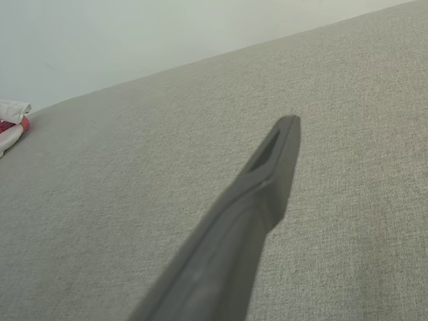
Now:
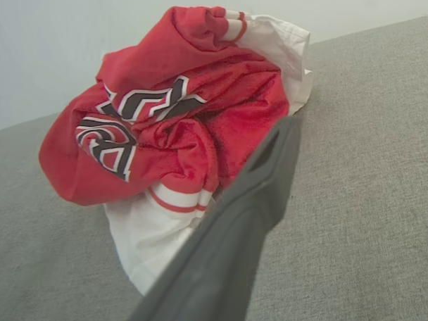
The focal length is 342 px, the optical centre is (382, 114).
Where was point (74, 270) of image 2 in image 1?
[119, 264]
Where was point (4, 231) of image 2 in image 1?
[51, 214]
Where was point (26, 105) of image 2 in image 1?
[79, 80]
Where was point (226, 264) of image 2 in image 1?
on the gripper
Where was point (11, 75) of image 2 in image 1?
[64, 50]
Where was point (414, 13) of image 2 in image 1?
out of view
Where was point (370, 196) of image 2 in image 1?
out of view
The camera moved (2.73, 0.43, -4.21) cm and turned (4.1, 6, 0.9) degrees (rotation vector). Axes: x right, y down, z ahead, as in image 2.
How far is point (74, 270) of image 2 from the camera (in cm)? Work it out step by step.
In image 1: (119, 264)
Lens distortion: too large to triangulate
Estimated depth: about 22.9 cm
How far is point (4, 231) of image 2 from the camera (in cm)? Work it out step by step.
In image 1: (51, 214)
Lens distortion: too large to triangulate
Estimated depth: about 27.2 cm
